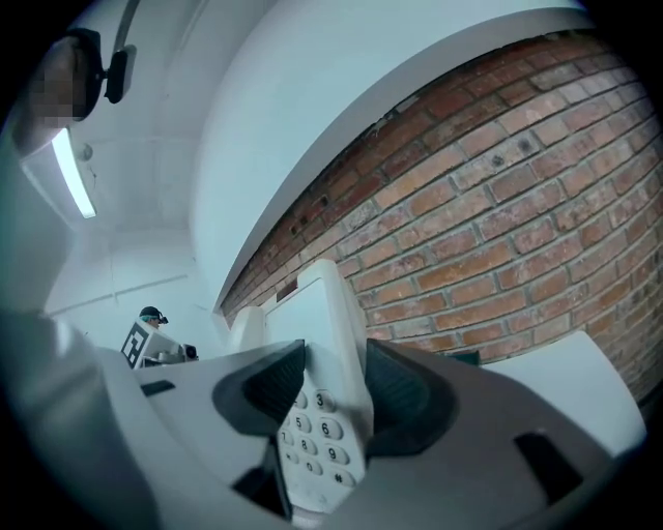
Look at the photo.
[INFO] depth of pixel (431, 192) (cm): 31.0
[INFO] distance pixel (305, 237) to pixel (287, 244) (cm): 12.2
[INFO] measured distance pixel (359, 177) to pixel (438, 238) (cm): 26.7
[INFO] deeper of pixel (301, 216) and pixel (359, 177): pixel (301, 216)
